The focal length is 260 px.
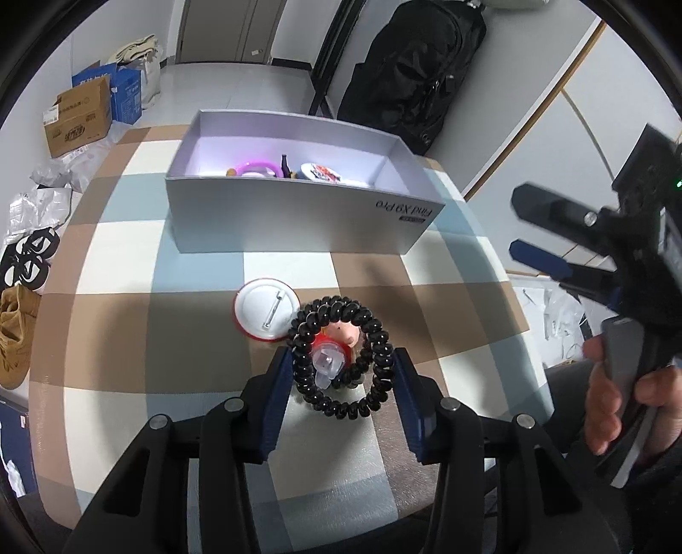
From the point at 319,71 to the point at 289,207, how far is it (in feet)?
7.203

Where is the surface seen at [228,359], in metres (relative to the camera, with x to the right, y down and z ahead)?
(-0.063, 0.038, 0.134)

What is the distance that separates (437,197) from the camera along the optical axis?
179mm

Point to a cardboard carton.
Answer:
[79, 116]

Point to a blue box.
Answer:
(122, 96)

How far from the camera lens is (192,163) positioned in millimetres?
162

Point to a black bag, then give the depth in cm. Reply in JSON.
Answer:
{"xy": [417, 72], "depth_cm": 33.2}

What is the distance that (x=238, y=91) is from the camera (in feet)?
3.806

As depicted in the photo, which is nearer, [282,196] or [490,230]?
[282,196]

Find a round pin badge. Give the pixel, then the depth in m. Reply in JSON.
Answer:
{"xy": [264, 313], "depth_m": 0.154}

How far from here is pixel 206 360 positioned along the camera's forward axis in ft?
0.424

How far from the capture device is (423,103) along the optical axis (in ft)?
1.259

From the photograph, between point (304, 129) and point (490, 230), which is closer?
point (304, 129)

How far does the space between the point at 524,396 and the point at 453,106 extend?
540mm

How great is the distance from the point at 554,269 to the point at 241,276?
233mm

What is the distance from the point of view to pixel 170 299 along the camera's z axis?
138mm

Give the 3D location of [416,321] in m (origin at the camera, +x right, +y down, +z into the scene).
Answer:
(0.057, 0.023, 0.190)

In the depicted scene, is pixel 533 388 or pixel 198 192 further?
pixel 533 388

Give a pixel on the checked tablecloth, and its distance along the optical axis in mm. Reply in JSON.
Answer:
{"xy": [192, 340], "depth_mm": 132}

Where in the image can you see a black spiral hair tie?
(339, 360)

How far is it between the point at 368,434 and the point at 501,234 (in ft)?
2.203

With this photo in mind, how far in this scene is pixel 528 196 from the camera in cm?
9.0

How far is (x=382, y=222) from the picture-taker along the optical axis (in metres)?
0.178
